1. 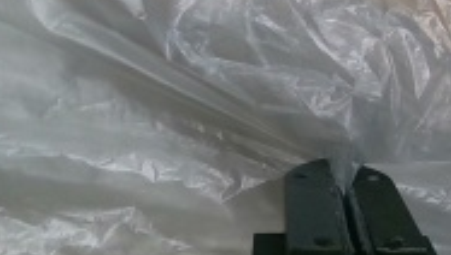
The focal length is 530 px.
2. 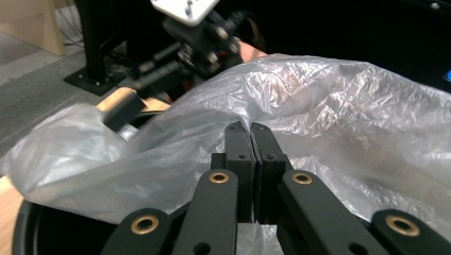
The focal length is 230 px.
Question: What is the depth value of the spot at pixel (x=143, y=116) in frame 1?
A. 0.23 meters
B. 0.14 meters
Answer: B

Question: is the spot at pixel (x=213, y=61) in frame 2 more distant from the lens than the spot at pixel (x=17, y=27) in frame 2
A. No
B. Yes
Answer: A

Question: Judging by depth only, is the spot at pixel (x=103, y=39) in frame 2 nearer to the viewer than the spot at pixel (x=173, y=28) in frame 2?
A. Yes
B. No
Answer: B

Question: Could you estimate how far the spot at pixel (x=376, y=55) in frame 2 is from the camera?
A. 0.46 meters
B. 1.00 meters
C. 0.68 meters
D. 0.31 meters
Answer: B

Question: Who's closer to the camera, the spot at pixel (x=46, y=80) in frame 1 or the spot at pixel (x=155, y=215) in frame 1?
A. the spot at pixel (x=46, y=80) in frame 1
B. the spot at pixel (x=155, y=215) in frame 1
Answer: B

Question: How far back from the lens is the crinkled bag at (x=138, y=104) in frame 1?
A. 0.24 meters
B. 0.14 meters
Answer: B

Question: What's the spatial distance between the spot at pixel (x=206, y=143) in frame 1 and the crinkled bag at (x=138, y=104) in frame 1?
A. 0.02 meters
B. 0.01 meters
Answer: A

